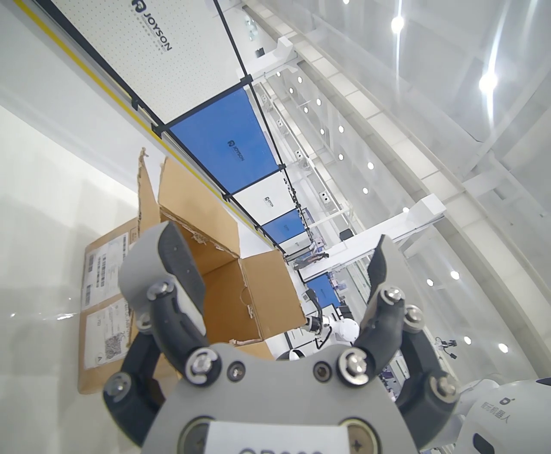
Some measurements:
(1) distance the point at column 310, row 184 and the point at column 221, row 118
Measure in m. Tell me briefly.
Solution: That's roughly 4.9 m.
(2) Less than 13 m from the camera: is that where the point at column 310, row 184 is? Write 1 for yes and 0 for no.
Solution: 1
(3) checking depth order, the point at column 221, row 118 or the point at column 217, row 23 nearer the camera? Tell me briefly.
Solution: The point at column 217, row 23.
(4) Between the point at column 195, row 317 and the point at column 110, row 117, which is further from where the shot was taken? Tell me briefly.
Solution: The point at column 110, row 117 is more distant.
